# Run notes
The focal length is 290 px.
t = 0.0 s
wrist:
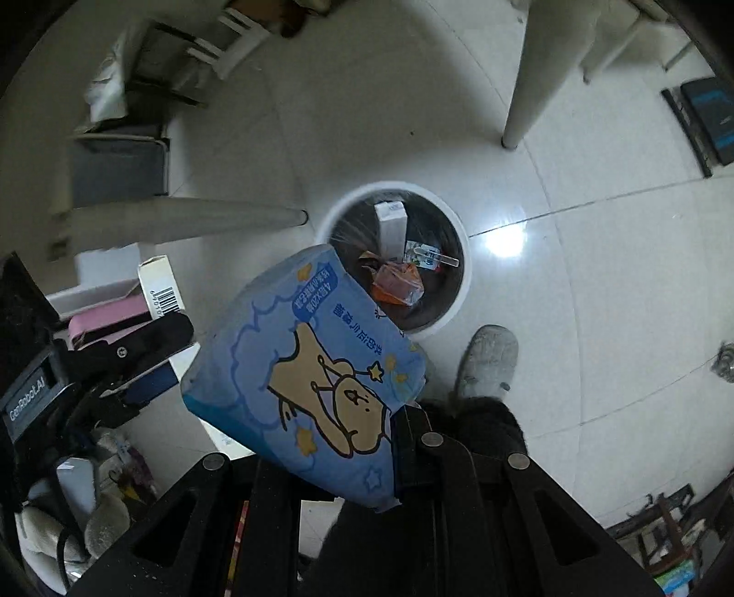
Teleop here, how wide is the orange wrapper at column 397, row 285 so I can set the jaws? ~0.097 m.
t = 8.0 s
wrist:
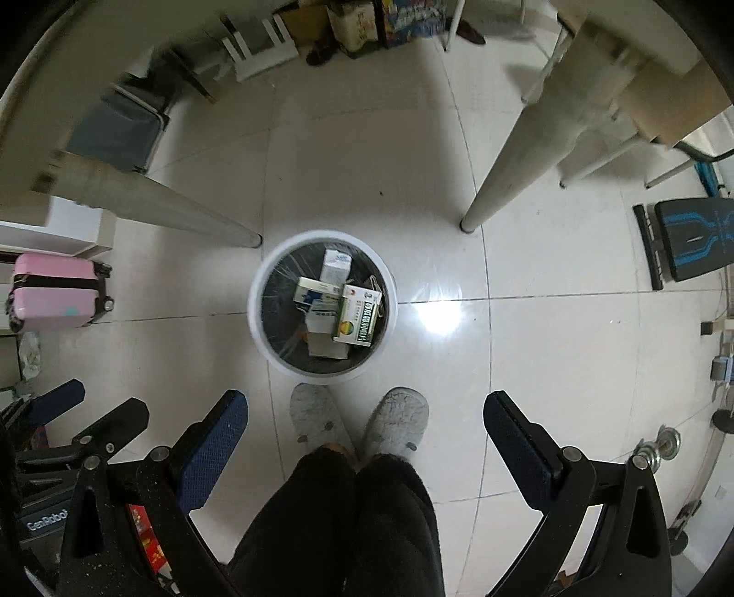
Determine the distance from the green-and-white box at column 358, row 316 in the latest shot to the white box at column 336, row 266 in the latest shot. ~0.096 m.
